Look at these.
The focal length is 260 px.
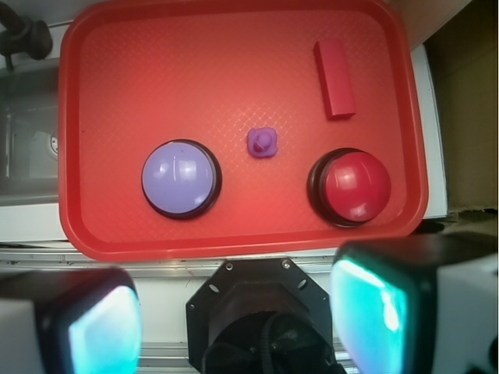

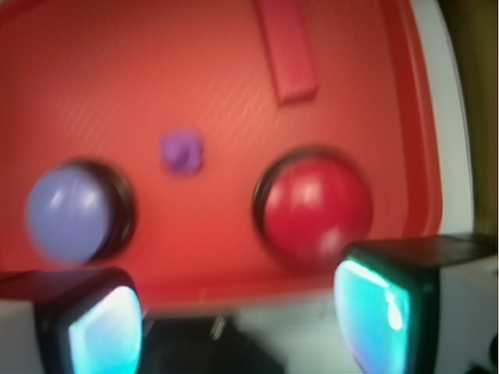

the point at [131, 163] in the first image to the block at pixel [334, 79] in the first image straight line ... 250 mm
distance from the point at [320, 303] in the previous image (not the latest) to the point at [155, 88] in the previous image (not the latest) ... 300 mm
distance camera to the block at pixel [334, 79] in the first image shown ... 285 mm
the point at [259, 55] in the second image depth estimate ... 193 mm
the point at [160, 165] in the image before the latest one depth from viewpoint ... 257 mm
